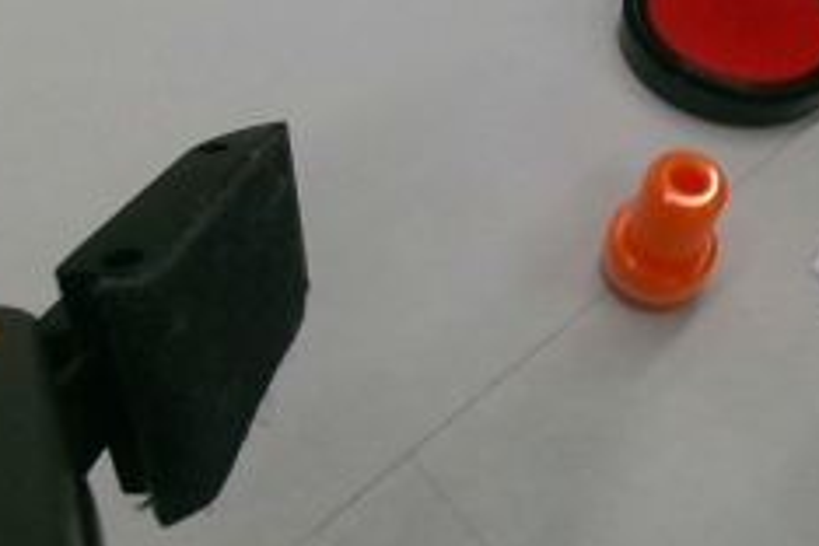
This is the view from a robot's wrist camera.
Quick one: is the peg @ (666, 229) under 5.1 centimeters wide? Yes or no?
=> yes
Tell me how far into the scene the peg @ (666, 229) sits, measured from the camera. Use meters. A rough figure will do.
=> Estimated at 0.16 meters.
